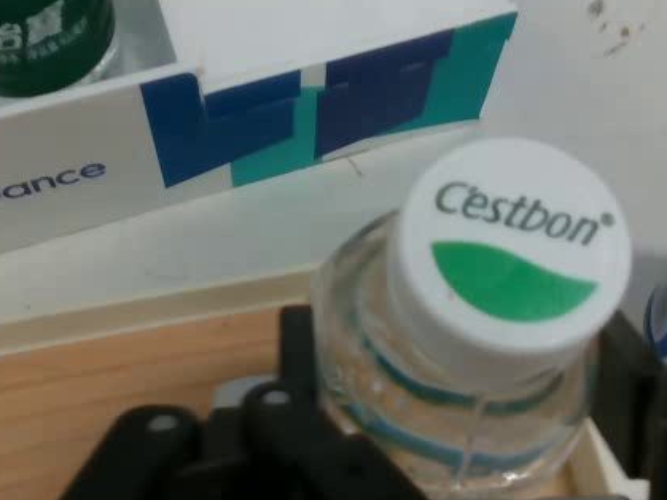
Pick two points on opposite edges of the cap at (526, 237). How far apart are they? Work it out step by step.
Real size ≈ 3.7 cm
Edges: (418, 346), (592, 172)
Apparent size = √((592 - 418)² + (346 - 172)²) = 246 px
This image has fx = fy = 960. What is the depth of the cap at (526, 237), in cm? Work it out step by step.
Depth = focal length · real size / apparent size = 960 · 3.7 / 246 = 14.4 cm
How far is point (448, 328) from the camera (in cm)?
13.6
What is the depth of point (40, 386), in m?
0.31
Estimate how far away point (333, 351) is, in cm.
17.0
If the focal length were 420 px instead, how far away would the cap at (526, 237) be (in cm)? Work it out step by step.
Depth = focal length · real size / apparent size = 420 · 3.7 / 246 = 6.3 cm
